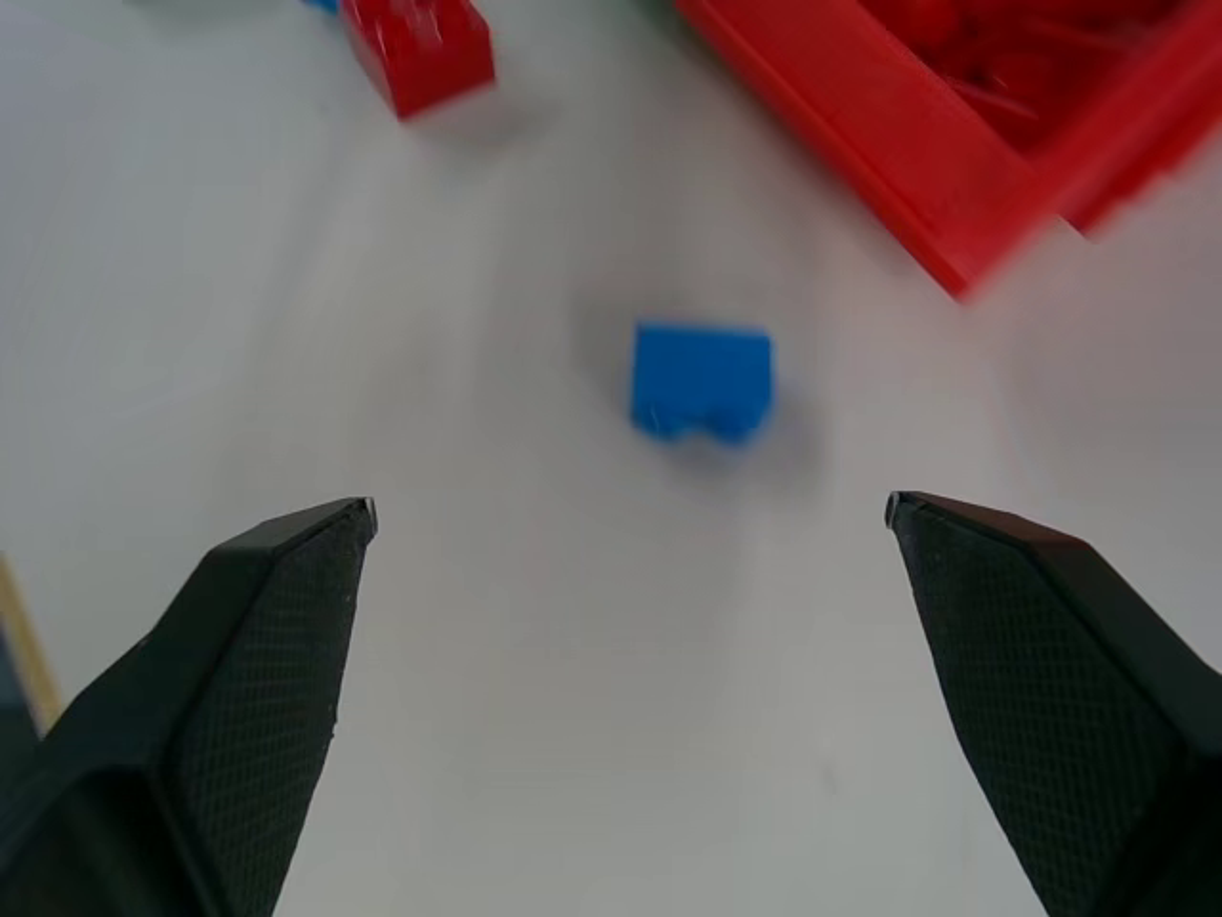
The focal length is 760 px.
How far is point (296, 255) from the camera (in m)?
0.20
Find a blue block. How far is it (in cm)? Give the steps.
Pixel: (705, 379)
Endpoints: (632, 378), (773, 390)
Size in the image = sqrt((773 - 632)^2 + (390 - 378)^2) = 142 px
True size: about 3.1 cm
Distance from the camera = focal length * true size / size in the image = 760 * 3.1 / 142 = 16.6 cm
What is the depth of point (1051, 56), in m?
0.17
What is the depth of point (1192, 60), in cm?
13.1
